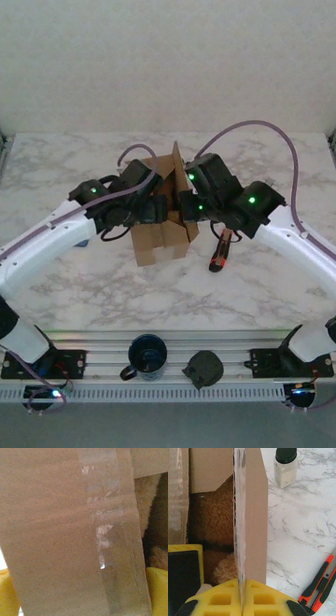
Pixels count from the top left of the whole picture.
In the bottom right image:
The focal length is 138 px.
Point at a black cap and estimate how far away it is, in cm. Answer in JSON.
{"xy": [286, 454], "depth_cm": 28.0}
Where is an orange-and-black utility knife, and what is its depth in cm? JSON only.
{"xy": [324, 577], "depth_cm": 28.9}
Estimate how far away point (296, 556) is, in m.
0.326
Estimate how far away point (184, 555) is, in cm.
9.8
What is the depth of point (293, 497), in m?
0.363
